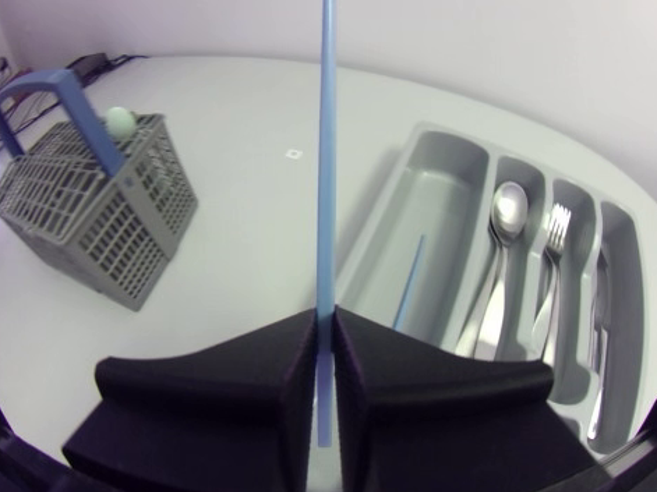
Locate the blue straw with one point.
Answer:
(327, 163)

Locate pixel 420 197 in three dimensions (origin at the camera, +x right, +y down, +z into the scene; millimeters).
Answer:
(97, -51, 322)

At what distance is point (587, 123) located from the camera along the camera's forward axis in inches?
14.68

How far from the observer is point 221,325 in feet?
0.830

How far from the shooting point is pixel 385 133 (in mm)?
393

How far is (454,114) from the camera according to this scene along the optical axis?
42.0cm

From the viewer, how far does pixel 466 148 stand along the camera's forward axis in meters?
0.298

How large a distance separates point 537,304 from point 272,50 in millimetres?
641

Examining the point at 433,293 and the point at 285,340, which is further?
the point at 433,293

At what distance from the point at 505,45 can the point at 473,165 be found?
26.1cm

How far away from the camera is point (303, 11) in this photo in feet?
1.523

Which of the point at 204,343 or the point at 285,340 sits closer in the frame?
the point at 285,340

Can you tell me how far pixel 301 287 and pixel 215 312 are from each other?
3.12 inches

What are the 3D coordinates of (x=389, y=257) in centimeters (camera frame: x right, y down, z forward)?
(5.5, 1.0, 28.2)

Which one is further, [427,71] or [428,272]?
[427,71]

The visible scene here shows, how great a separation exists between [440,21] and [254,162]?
0.366 m

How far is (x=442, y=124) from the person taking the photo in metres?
0.406

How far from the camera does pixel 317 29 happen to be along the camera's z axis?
488mm
